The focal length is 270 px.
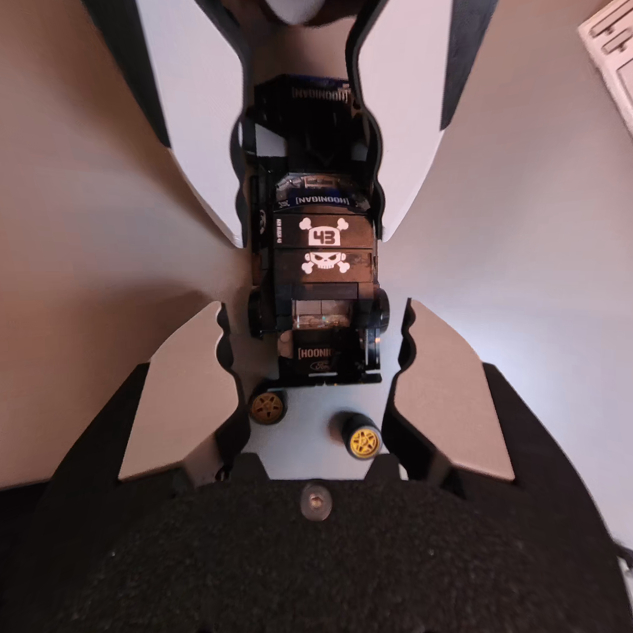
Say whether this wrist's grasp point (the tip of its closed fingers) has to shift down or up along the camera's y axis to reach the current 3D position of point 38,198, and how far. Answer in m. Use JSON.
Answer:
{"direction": "up", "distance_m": 0.060}

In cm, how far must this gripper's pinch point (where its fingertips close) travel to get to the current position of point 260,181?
6.8

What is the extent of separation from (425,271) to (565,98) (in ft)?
0.476

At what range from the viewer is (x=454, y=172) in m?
0.171

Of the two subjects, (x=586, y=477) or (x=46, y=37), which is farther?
(x=586, y=477)

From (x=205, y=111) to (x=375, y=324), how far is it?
11.5cm

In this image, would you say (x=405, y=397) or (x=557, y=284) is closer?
(x=405, y=397)

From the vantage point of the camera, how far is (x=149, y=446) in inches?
2.47

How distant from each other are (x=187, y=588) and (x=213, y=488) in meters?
0.014

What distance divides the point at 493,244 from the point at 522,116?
8.3cm

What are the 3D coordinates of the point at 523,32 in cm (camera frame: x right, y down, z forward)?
(13.1, -18.0, 16.9)

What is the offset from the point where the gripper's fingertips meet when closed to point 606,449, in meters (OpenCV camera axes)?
(0.209, 0.104, 0.047)

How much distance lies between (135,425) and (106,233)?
0.464 ft

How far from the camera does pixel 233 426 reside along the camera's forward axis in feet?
0.227

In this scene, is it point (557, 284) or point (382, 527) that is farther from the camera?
point (557, 284)

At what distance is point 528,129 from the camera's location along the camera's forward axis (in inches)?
6.81

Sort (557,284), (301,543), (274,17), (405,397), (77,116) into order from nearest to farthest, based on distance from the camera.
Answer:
1. (301,543)
2. (405,397)
3. (274,17)
4. (77,116)
5. (557,284)

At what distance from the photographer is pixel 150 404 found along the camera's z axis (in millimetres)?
73

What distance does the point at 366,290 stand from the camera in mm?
132

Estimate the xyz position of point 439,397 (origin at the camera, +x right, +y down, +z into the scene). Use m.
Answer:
(0.035, 0.023, 0.075)

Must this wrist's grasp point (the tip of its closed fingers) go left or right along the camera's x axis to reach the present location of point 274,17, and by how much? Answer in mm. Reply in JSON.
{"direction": "left", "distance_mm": 20}

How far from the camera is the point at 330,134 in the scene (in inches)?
5.25

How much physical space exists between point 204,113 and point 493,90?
0.187 metres

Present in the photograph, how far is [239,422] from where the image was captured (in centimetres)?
7.1

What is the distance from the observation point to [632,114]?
17.5 cm

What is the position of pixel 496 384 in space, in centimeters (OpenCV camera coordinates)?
(5.3, 2.0, 7.9)

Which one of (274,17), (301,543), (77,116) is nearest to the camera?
(301,543)
